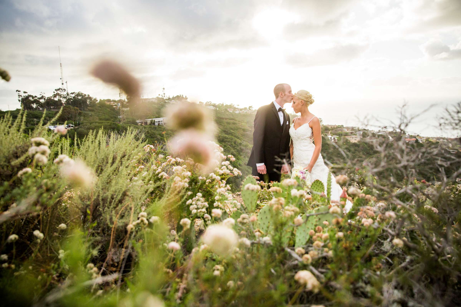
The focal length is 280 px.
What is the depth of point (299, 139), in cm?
290.5
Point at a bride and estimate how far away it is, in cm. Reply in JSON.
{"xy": [306, 145], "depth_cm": 287.7}
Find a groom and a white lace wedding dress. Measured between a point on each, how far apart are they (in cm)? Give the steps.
Groom: at (271, 137), depth ≈ 298.8 cm
White lace wedding dress: at (306, 157), depth ≈ 286.6 cm
Offset in the image plane ≈ 39.2 cm
Depth offset = 298.8 - 286.6 = 12.2 cm
Total distance = √(offset in the image plane² + depth offset²) = √(39.2² + 12.2²) = 41.1 cm
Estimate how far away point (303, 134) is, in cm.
285.6
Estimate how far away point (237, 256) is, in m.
1.314
